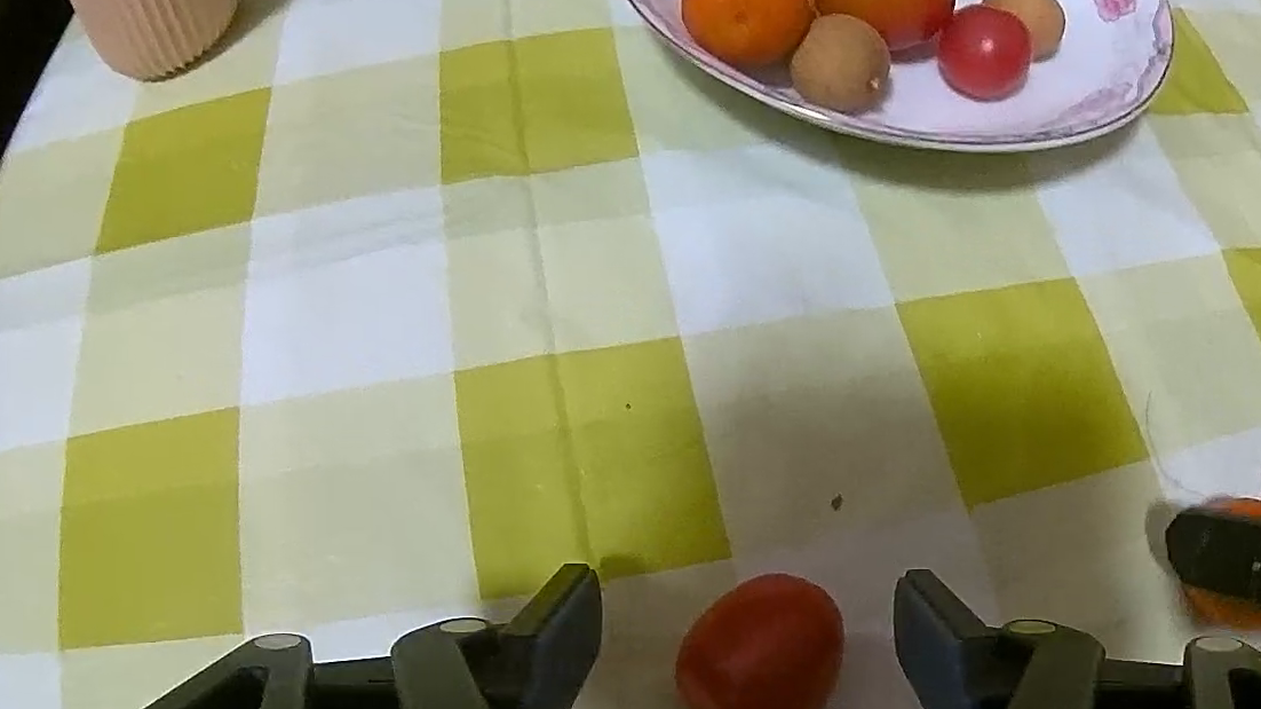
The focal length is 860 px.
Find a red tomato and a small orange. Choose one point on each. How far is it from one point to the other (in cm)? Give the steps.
Red tomato: at (758, 663), depth ≈ 15.1 cm
Small orange: at (745, 6), depth ≈ 20.2 cm
Gap in the image plane ≈ 14.7 cm
Depth gap = 20.2 − 15.1 = 5.1 cm
Distance = √(gap in the image plane² + depth gap²) = √(14.7² + 5.1²) = 15.6 cm
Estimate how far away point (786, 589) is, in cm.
16.0
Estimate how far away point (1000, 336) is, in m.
0.22
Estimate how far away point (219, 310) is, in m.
0.19
